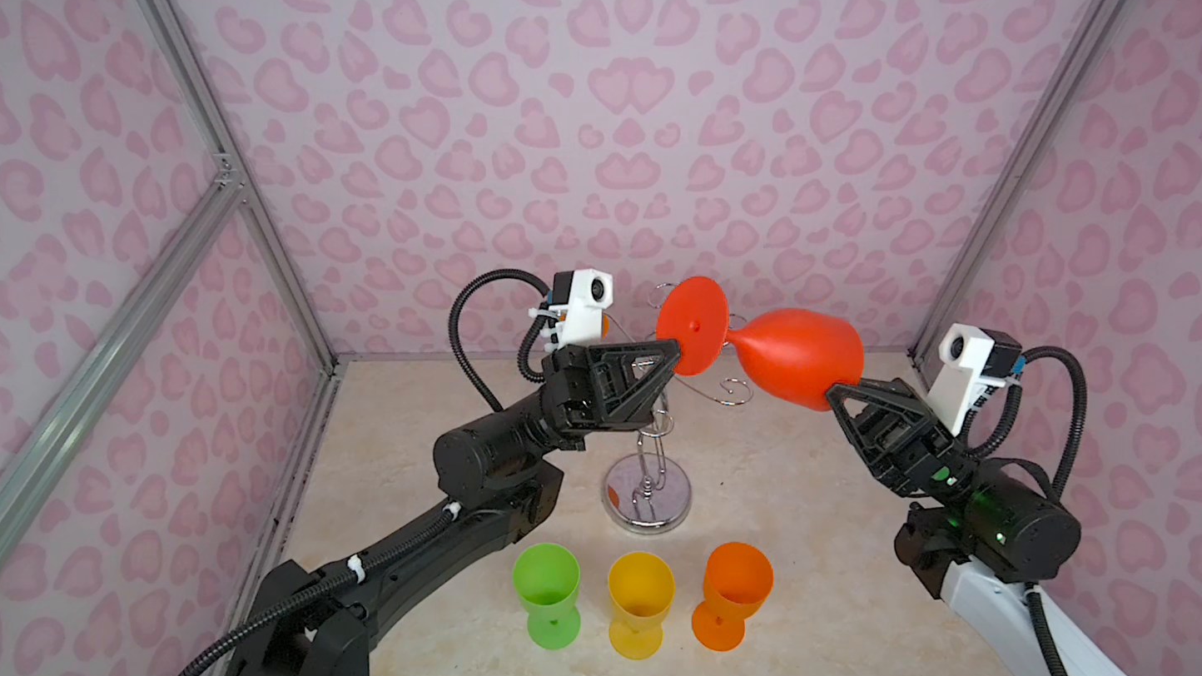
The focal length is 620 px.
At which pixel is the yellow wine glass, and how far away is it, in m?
(642, 587), 0.813 m
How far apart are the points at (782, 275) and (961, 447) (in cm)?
69.3
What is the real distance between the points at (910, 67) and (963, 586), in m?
0.71
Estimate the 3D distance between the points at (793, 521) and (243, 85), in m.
1.04
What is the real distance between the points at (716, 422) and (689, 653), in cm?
41.8
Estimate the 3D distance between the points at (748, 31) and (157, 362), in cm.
89.9
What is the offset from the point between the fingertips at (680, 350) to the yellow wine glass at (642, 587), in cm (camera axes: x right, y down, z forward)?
-0.3, 27.9, 33.0
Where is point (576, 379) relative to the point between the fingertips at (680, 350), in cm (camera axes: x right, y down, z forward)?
-8.1, 2.1, 2.4
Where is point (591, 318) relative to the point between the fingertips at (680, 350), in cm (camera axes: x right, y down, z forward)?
-6.9, -3.3, 5.2
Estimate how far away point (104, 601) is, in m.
0.72
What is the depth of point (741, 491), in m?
1.03
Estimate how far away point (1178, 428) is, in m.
0.74
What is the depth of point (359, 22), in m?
0.82
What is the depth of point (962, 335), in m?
0.50
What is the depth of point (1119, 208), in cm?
81.3
